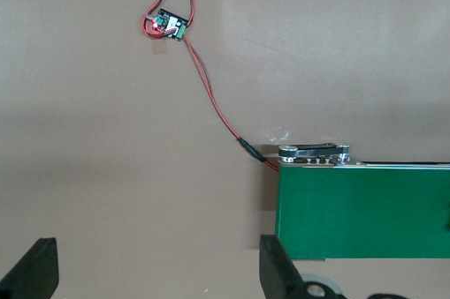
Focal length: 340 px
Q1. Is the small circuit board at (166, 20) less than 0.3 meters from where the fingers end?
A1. No.

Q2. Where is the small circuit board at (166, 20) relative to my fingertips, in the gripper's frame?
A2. Left by 0.015 meters, then up by 0.177 meters, then forward by 0.388 meters.

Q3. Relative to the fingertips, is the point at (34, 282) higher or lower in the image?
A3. Lower.

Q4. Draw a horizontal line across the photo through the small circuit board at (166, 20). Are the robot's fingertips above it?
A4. No.

